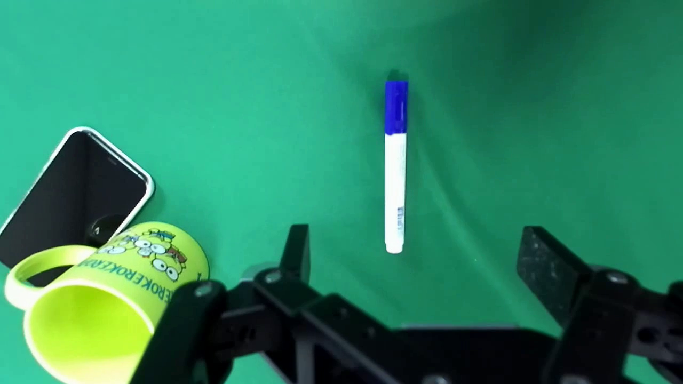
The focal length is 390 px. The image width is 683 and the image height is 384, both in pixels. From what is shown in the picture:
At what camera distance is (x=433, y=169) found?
30.6 cm

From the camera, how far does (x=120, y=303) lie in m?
0.311

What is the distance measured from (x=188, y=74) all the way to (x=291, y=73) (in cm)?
7.7

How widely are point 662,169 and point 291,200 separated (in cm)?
28.8

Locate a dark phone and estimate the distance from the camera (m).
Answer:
[69, 187], 0.316 m

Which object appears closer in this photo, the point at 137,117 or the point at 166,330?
the point at 166,330

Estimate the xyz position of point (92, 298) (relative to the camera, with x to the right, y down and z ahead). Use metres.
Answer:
(-0.189, 0.079, 0.295)

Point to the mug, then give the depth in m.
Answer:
(140,266), 0.266 m

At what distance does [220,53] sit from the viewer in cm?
28.5

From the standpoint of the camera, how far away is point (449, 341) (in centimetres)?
9.2

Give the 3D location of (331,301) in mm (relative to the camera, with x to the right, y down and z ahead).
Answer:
(-3, 27, 97)

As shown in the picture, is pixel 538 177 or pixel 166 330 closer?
pixel 166 330

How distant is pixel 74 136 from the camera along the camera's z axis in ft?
0.997

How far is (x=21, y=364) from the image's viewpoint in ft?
1.231

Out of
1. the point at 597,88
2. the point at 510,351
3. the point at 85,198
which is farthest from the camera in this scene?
the point at 85,198

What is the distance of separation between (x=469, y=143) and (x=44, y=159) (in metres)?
0.335

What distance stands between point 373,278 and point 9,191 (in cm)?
30.9

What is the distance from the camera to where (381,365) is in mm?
74

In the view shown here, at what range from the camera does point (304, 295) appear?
105 millimetres
